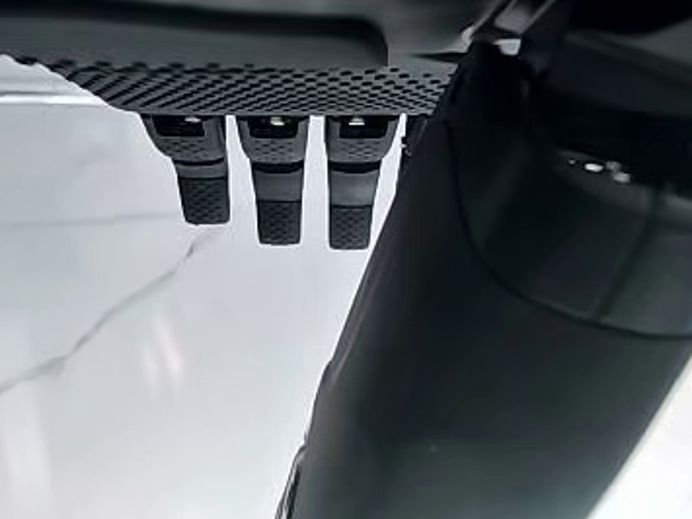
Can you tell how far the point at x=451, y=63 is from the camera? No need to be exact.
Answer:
The camera is 86 millimetres from the point at x=451, y=63.
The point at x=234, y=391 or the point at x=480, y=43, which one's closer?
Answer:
That's the point at x=480, y=43.
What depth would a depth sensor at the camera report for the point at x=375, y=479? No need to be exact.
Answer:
Somewhere near 80 millimetres.
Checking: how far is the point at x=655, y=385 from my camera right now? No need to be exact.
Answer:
Roughly 67 millimetres.
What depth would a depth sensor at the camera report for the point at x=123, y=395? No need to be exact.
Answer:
I'd say 667 millimetres.
